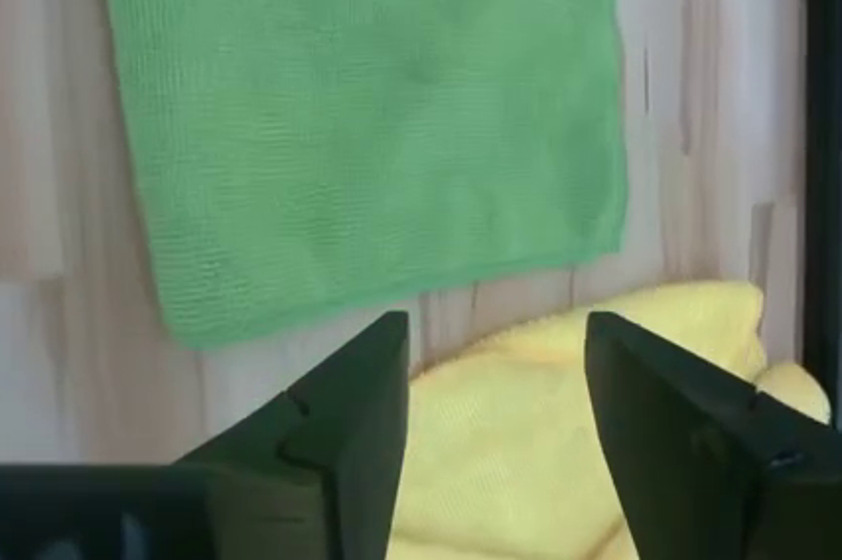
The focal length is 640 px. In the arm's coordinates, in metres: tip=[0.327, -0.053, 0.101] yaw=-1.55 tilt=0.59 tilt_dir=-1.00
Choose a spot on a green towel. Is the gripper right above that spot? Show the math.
Green towel: at (363, 6)
Going straight down, the gripper lands at: (298, 262)
Offset right in the picture ≈ 0.024 m
Offset up in the picture ≈ 0.086 m
Picture right, in the arm's axes = (cos(yaw), sin(yaw)) = (cos(-1.55), sin(-1.55)) = (0.021, -1.000)
Picture up, in the arm's axes = (-sin(yaw), cos(yaw)) = (1.000, 0.021)
Move = offset right · picture right + offset up · picture up = 0.024 · (0.021, -1.000) + 0.086 · (1.000, 0.021) = (0.087, -0.022) m
New position = tip + move = (0.327, -0.053) + (0.087, -0.022) = (0.414, -0.075) m
Length of the move = √(0.087² + (-0.022)²) = 0.090 m
Lined up (within 0.02 m)? 0.090 ≥ 0.02, so no
